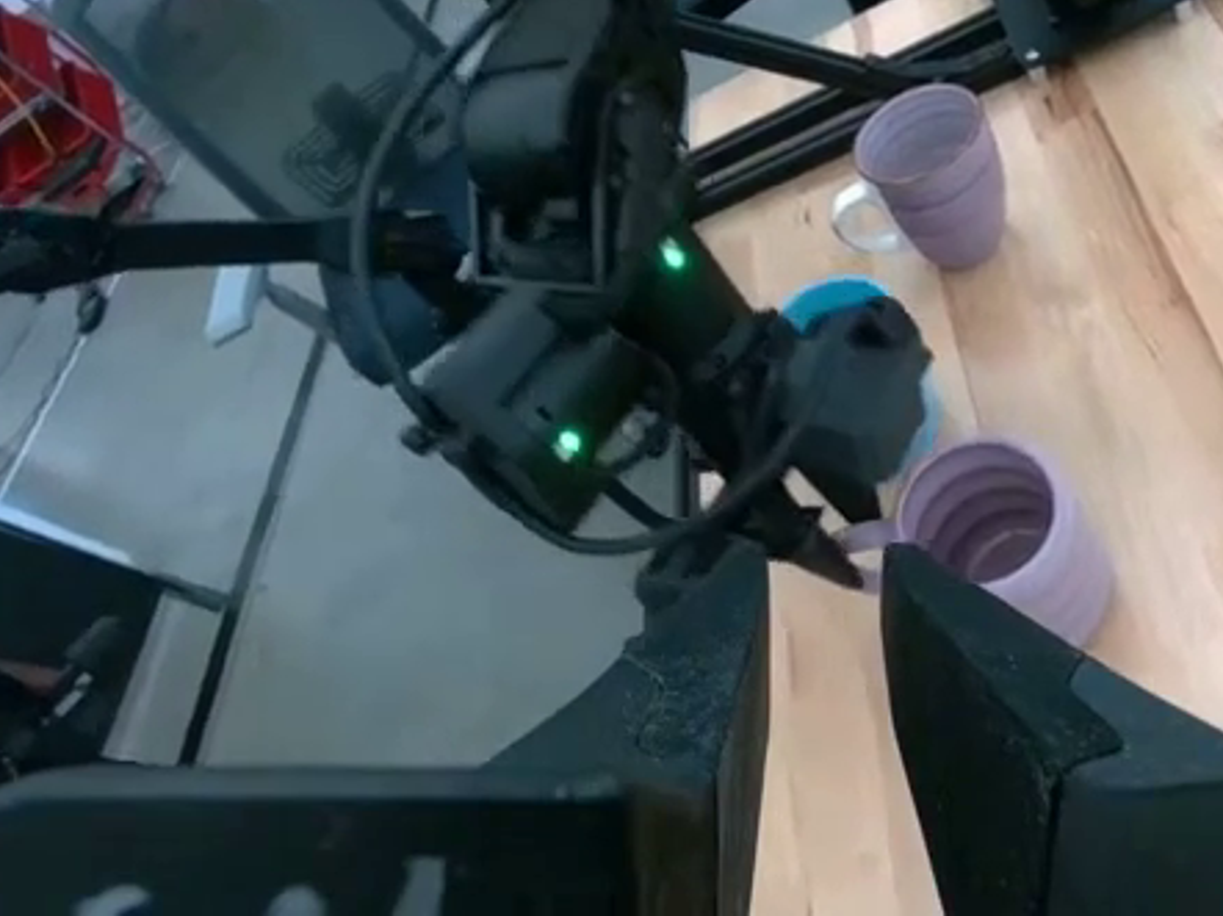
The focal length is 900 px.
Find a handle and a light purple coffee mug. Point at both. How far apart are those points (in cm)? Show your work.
Handle: pixel (875, 242), depth ≈ 61.6 cm
Light purple coffee mug: pixel (931, 184), depth ≈ 54.7 cm
Gap in the image plane ≈ 3.3 cm
Depth gap = 61.6 − 54.7 = 6.9 cm
Straight-line distance = √(gap in the image plane² + depth gap²) = √(3.3² + 6.9²) = 7.6 cm
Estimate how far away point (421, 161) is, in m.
1.739
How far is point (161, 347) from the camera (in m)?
3.385
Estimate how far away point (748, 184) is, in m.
0.776
